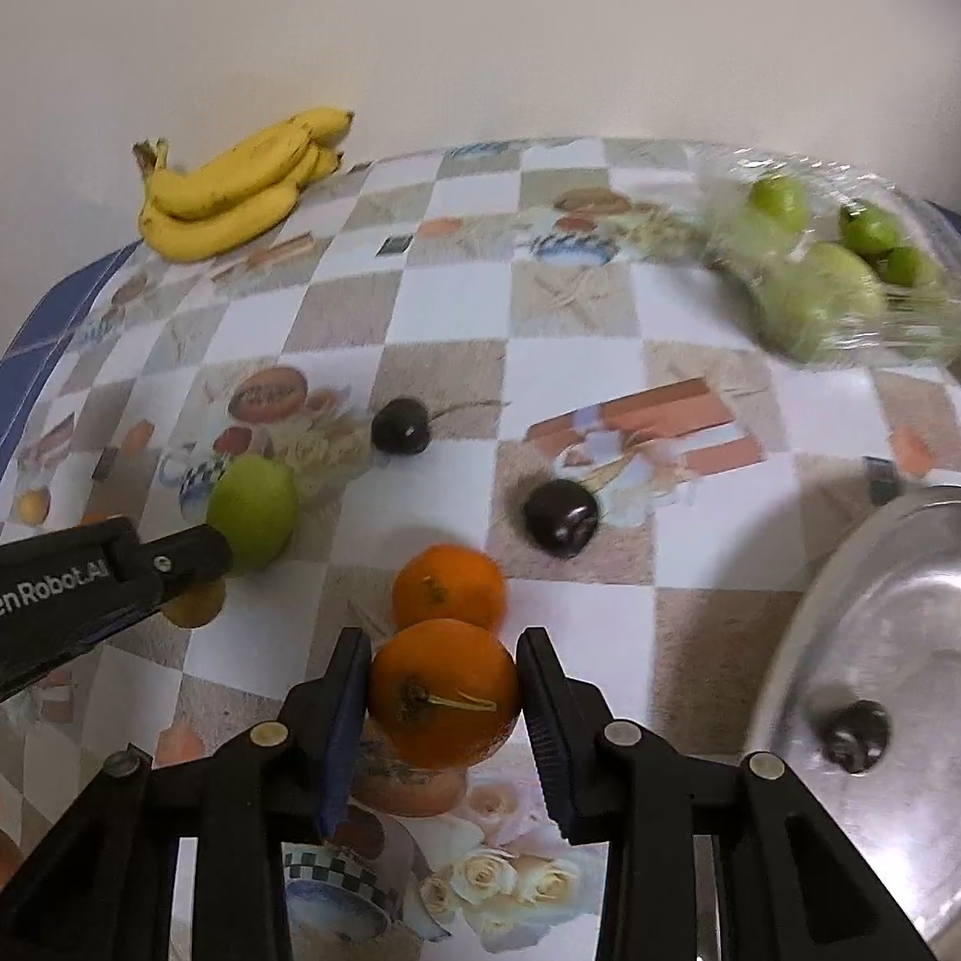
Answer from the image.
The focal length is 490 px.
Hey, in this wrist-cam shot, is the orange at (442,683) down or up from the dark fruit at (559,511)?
Down.
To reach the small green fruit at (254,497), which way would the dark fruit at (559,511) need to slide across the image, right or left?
Left.
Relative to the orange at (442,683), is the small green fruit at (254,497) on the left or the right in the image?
Left.
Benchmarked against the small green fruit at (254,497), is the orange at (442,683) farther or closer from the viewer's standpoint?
Closer.
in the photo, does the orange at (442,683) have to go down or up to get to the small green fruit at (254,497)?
Up.
